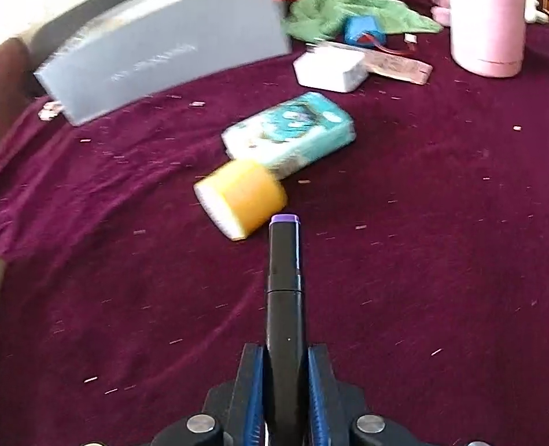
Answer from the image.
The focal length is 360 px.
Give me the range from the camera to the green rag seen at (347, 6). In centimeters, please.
35.2
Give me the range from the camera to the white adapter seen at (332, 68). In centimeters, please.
26.5
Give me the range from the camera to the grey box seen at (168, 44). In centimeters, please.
32.7
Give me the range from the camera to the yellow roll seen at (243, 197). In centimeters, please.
19.0
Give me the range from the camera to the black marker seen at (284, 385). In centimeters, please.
10.2
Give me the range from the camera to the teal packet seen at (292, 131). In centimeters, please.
22.8
